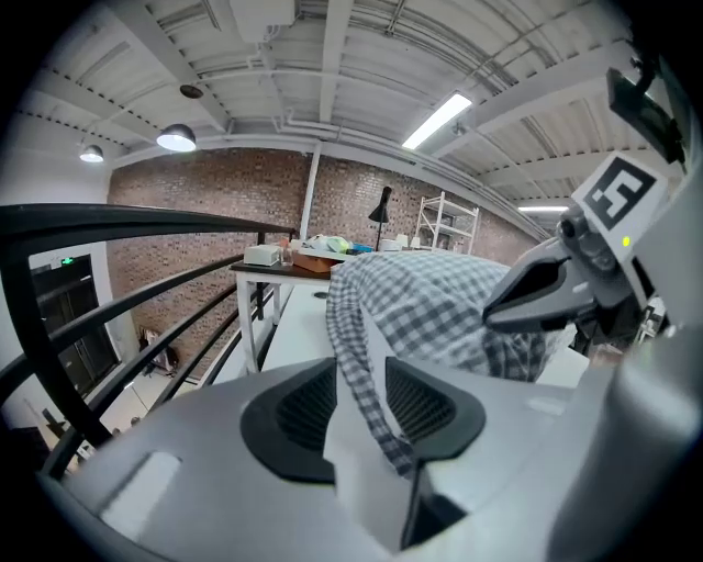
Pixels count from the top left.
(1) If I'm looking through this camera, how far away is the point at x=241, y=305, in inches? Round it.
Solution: Looks like 30 in.
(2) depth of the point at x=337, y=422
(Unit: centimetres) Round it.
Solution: It's about 14 cm away.
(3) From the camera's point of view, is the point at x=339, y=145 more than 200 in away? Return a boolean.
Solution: false
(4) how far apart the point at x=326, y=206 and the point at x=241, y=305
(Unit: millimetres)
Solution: Approximately 2455 mm.
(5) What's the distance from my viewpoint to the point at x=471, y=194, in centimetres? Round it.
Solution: 319 cm.
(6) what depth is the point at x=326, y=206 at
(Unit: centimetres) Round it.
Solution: Around 277 cm.
